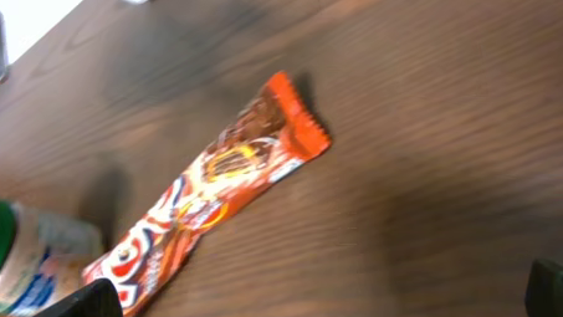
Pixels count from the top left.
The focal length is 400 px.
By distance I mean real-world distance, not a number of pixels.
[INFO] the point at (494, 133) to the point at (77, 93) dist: 440 mm
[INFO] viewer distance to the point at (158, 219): 213 mm
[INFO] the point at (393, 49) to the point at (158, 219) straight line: 149 mm
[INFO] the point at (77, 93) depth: 460 mm
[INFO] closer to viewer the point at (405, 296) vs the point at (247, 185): the point at (405, 296)
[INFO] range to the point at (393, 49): 201 mm
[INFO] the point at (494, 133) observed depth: 150 mm
